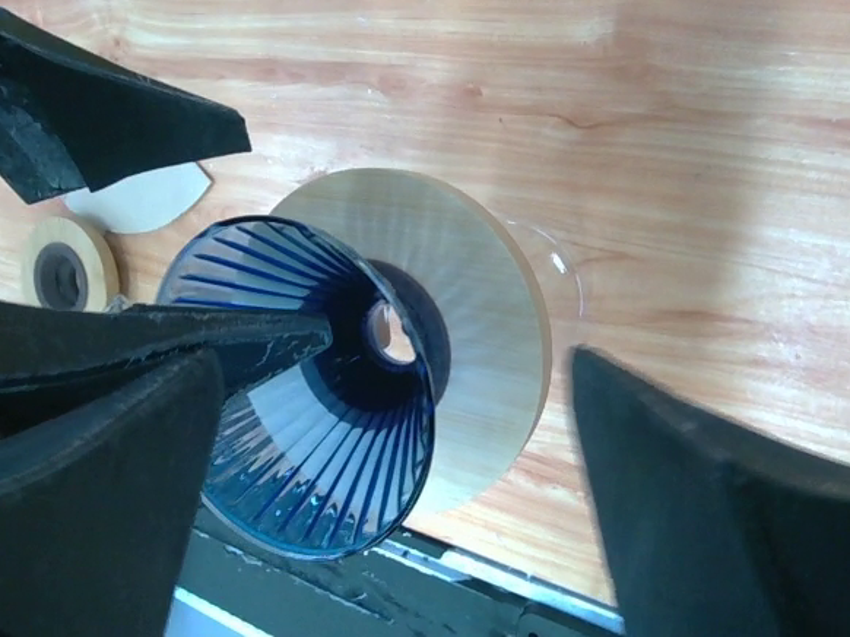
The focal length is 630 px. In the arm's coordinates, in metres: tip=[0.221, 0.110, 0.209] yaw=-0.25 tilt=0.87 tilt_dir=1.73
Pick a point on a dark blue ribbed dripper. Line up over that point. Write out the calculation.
Dark blue ribbed dripper: pixel (323, 446)
Spot straight below the gripper: (440, 329)
Error right in the image ≈ -0.040 m
Error up in the image ≈ -0.041 m
Image right, in the arm's axes = (cos(yaw), sin(yaw)) = (cos(-0.25), sin(-0.25)) = (0.969, -0.247)
Image up, in the arm's axes = (-sin(yaw), cos(yaw)) = (0.247, 0.969)
Move = error right × image right + error up × image up = -0.040 × (0.969, -0.247) + (-0.041) × (0.247, 0.969) = (-0.049, -0.030) m
New position = tip + move = (0.221, 0.110) + (-0.049, -0.030) = (0.172, 0.080) m
Length of the move = √((-0.049)² + (-0.030)²) = 0.057 m
Lined up to begin with (within 0.02 m)? 0.057 ≥ 0.02, so no
